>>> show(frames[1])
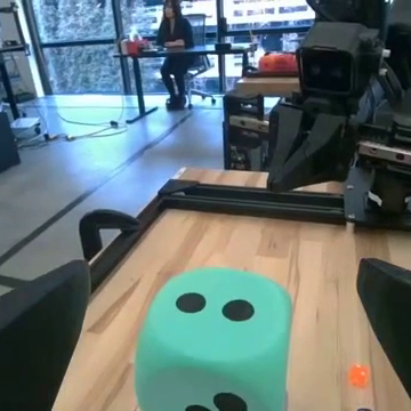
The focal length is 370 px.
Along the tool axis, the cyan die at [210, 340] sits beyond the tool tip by 56 mm.
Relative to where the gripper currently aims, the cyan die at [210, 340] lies 2 mm left and 71 mm down.
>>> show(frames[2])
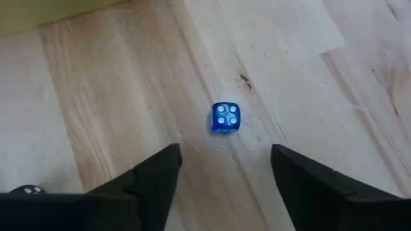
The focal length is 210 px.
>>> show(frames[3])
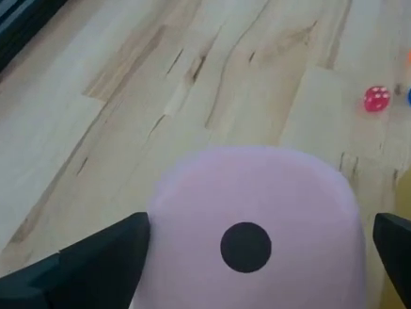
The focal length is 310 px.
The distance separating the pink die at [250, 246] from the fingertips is 16 mm.
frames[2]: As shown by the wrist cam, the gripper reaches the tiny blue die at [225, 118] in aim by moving up.
